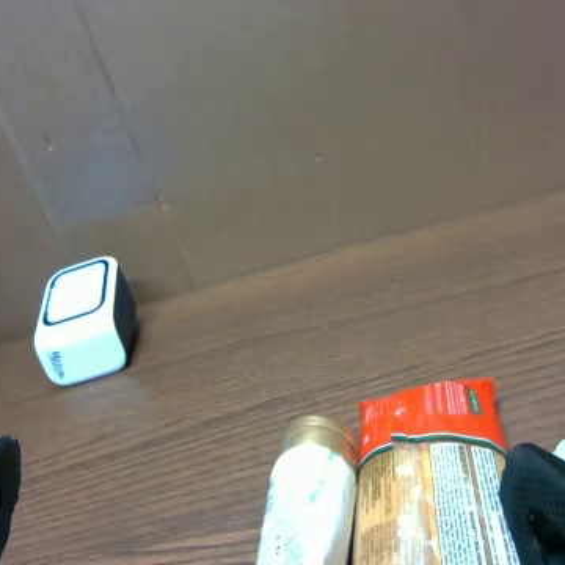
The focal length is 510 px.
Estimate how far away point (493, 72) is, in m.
0.535
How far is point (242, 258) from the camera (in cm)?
65.1
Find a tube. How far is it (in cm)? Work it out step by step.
Location: (313, 503)
Opposite edges: (271, 488), (355, 497)
Size in pixels = sqrt((355 - 271)**2 + (497 - 488)**2) = 84 px
Actual size ~ 4.5 cm
Depth = focal length * actual size / size in pixels = 510 * 4.5 / 84 = 27.3 cm
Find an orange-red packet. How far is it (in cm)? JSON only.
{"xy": [438, 462], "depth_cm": 27.1}
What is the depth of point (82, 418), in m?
0.478
